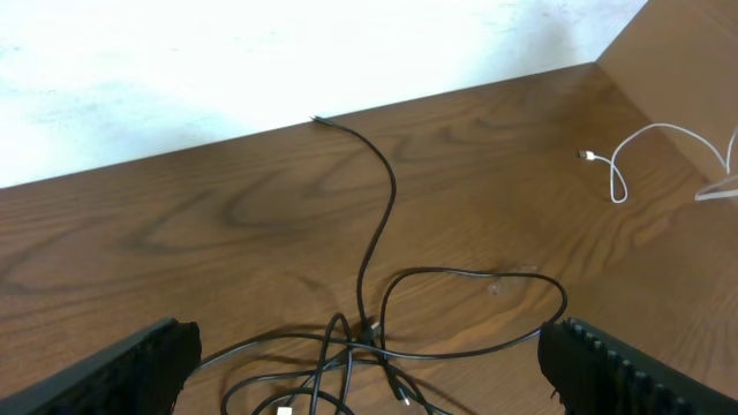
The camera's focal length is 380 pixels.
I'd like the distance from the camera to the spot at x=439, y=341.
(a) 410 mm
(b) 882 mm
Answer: a
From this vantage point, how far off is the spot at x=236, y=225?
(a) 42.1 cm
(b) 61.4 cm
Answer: a
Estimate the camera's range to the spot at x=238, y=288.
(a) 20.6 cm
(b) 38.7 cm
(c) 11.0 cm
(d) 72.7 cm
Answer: b
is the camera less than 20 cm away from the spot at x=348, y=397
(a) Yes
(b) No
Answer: b
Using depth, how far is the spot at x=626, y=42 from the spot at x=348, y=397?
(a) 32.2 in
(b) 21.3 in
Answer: a
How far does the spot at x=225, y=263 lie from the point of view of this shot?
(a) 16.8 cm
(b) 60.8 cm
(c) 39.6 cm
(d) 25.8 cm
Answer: c
